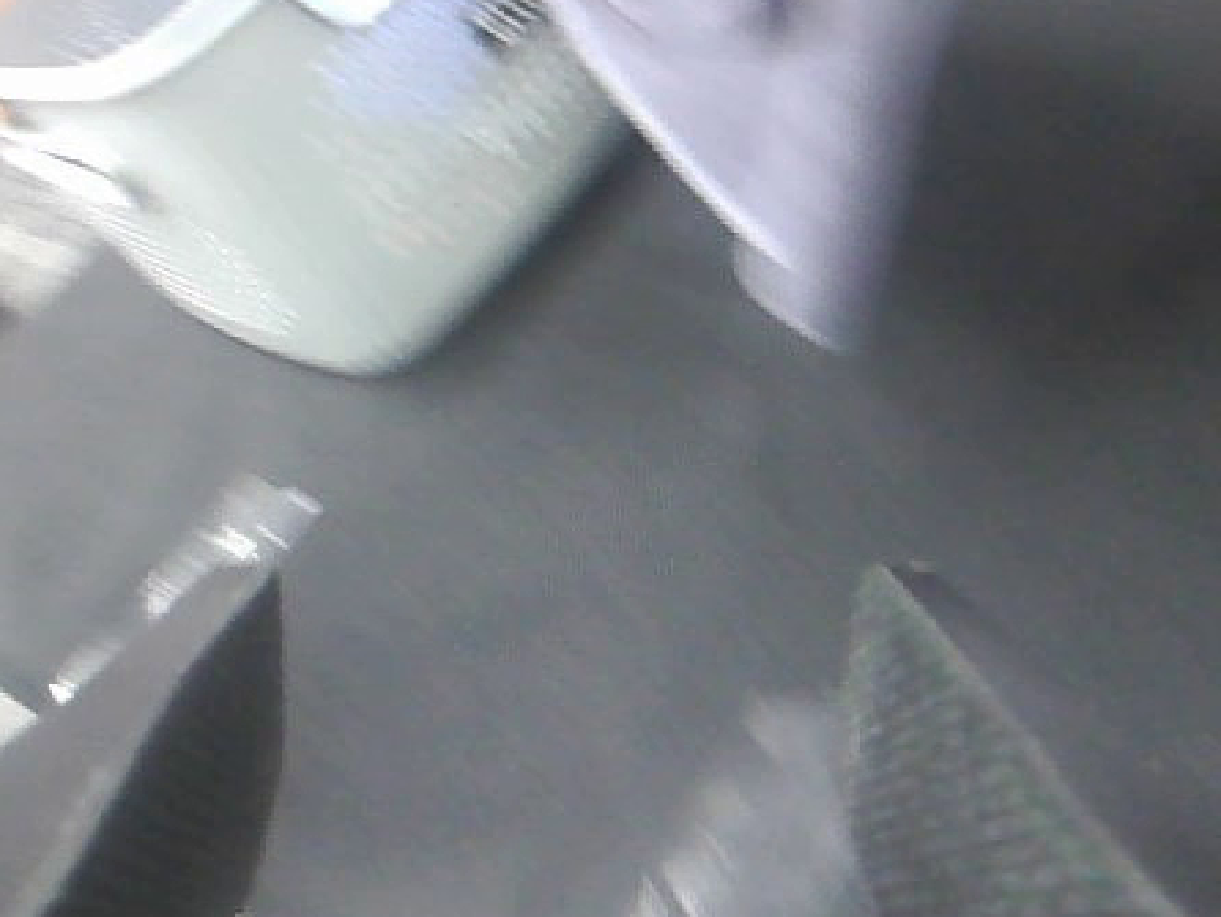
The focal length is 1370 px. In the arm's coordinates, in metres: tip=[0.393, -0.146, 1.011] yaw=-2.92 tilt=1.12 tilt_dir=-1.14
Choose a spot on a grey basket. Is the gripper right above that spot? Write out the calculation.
Grey basket: pixel (376, 165)
Where the gripper would land: below the picture
Error right in the picture ≈ -0.162 m
Error up in the picture ≈ 0.342 m
Picture right, in the arm's axes = (cos(yaw), sin(yaw)) = (cos(-2.92), sin(-2.92)) = (-0.976, -0.220)
Picture up, in the arm's axes = (-sin(yaw), cos(yaw)) = (0.220, -0.976)
Move = error right × picture right + error up × picture up = -0.162 × (-0.976, -0.220) + 0.342 × (0.220, -0.976) = (0.233, -0.298) m
Target = tip + move = (0.393, -0.146) + (0.233, -0.298) = (0.626, -0.444) m
Distance to move = √(0.233² + (-0.298)²) = 0.378 m
Lined up (within 0.02 m)? 0.378 ≥ 0.02, so no
